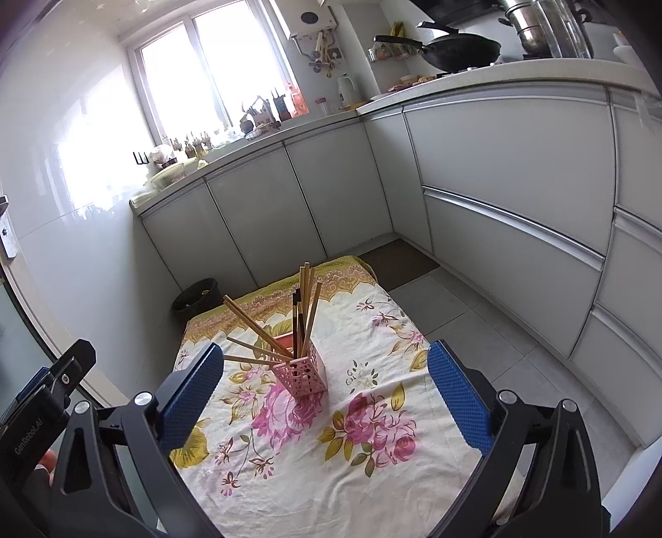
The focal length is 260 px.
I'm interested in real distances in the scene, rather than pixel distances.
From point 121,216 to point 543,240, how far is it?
1.501 meters

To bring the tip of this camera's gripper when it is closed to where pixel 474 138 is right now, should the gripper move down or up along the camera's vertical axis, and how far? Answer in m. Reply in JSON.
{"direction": "up", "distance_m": 0.394}

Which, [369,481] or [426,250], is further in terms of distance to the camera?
[426,250]

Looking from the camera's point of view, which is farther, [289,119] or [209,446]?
[289,119]

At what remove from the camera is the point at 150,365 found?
73.2 centimetres

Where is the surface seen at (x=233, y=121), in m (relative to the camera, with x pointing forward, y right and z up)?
(1.469, -0.645, 1.067)

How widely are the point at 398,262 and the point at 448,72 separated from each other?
0.946m

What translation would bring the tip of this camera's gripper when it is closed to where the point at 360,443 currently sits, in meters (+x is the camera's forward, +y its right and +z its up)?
(0.193, 0.050, -0.220)

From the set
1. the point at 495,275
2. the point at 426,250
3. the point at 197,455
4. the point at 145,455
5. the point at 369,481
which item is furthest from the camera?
the point at 426,250

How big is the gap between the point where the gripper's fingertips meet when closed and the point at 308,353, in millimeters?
279

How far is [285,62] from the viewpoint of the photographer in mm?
1306

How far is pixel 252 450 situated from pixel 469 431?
425 mm

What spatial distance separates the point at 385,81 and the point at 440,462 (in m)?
1.709

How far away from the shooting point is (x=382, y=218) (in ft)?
4.418

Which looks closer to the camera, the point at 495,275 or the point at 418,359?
the point at 418,359

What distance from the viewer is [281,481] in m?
0.295

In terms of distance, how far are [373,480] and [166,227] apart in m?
1.283

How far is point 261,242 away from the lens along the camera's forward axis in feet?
4.052

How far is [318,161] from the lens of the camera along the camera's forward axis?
1132mm

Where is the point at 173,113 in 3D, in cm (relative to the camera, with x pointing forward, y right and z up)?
(132.4, -110.6, 115.7)

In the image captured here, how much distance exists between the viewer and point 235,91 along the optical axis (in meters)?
1.376

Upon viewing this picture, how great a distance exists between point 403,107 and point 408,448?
3.155 ft

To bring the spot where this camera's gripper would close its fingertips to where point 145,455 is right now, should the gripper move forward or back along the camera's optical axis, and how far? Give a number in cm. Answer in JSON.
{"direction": "back", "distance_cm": 8.9}

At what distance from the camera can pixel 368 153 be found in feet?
3.825

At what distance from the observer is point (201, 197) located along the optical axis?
3.481 feet

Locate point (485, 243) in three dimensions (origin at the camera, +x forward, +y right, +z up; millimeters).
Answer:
(683, 495, 93)

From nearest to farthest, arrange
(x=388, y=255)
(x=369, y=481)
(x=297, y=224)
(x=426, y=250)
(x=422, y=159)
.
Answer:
(x=369, y=481) → (x=422, y=159) → (x=426, y=250) → (x=297, y=224) → (x=388, y=255)
